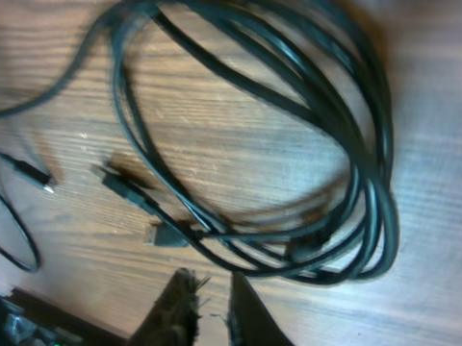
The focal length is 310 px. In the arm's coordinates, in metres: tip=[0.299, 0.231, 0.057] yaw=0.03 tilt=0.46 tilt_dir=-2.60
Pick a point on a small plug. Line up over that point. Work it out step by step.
Small plug: at (38, 178)
Where the gripper would land: (274, 169)
Gap right in the image ≈ -0.171 m
Gap up in the image ≈ -0.058 m
Image right, in the arm's axes = (cos(yaw), sin(yaw)) = (cos(0.03), sin(0.03)) = (1.000, 0.030)
Image up, in the arm's axes = (-sin(yaw), cos(yaw)) = (-0.030, 1.000)
Move = gap right × image right + gap up × image up = -0.171 × (1.000, 0.030) + (-0.058) × (-0.030, 1.000) = (-0.169, -0.063) m
Target = tip + move = (0.299, 0.231) + (-0.169, -0.063) = (0.130, 0.168) m
Distance to move = √((-0.169)² + (-0.063)²) = 0.180 m
Lined up before the move (within 0.02 m)? 0.180 ≥ 0.02, so no
